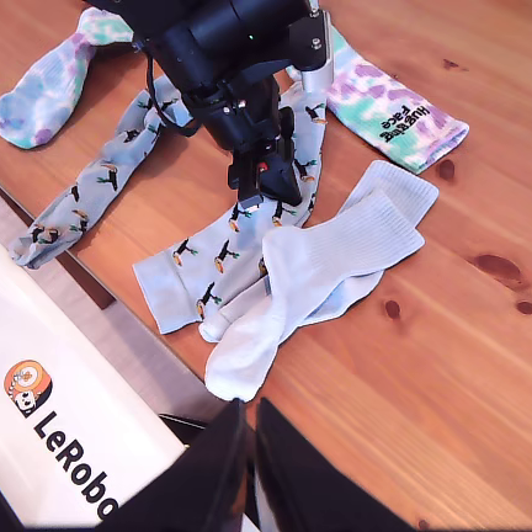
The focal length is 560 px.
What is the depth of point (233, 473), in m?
0.101
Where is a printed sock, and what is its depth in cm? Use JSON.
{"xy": [31, 111], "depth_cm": 60.9}
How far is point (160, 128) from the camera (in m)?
0.565
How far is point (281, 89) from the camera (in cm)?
59.1
